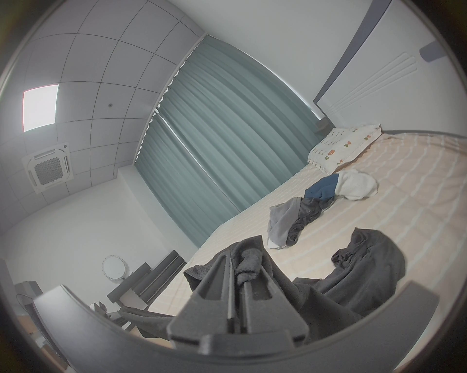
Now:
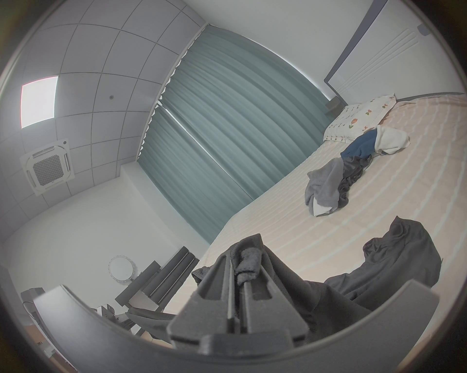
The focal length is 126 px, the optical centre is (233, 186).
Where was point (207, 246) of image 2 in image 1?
[194, 252]
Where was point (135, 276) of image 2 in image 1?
[126, 275]
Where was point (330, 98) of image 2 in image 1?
[320, 118]
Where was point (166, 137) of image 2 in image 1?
[161, 145]
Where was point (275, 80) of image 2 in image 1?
[267, 97]
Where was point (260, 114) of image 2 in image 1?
[249, 130]
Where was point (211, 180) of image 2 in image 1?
[201, 189]
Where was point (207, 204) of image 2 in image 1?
[197, 211]
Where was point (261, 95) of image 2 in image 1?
[252, 112]
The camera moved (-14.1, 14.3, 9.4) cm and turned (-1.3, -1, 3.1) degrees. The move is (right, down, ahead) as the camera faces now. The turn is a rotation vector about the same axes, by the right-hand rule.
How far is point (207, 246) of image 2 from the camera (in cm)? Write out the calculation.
Same point in image 1: (194, 252)
Lens distortion: too large to triangulate
Depth: about 268.0 cm
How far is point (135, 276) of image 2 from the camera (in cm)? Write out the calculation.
Same point in image 1: (126, 275)
Lens distortion: too large to triangulate
Depth: about 166.0 cm
